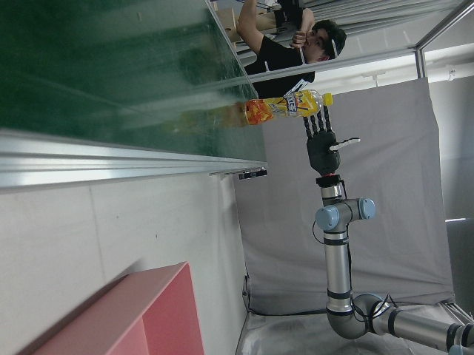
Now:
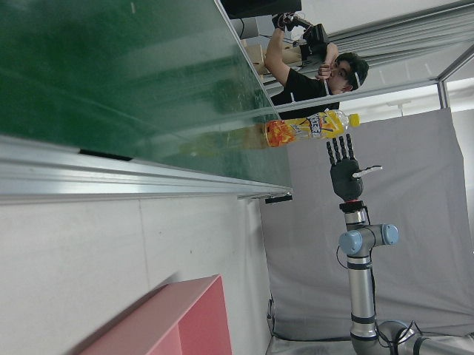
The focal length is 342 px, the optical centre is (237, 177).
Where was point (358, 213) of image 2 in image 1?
[334, 187]
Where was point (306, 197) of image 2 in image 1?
[281, 172]
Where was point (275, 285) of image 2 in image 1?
[251, 261]
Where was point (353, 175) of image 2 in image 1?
[330, 148]
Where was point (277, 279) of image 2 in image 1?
[253, 255]
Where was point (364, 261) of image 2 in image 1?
[341, 236]
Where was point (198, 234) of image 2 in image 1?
[164, 216]
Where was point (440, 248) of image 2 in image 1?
[414, 220]
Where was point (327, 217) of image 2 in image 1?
[303, 192]
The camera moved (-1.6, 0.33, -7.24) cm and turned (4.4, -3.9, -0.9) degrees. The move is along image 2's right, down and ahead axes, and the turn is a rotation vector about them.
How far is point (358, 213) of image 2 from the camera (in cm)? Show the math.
Same point in image 1: (334, 187)
Lens distortion: small
With the camera's turn undone = (334, 187) rotated by (-4.4, 3.9, 0.9) degrees = (360, 216)
Parallax in y = 216 − 213 = 3 px, too small to triangulate
Depth ≈ 124.9 cm
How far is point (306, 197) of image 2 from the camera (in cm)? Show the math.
Same point in image 1: (281, 172)
Lens distortion: small
With the camera's turn undone = (281, 172) rotated by (-4.4, 3.9, 0.9) degrees = (305, 199)
Parallax in y = 199 − 197 = 2 px, too small to triangulate
Depth ≈ 167.1 cm
